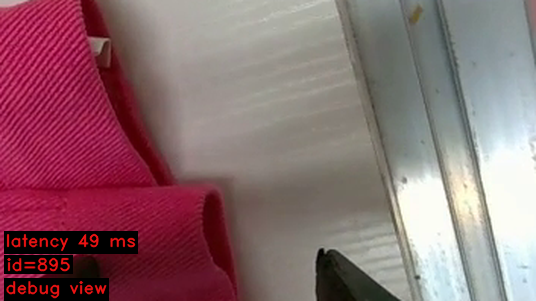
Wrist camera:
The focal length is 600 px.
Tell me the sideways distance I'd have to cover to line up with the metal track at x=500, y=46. My estimate is 7.6 centimeters to the right.
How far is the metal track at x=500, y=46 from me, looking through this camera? 15.3 centimeters.
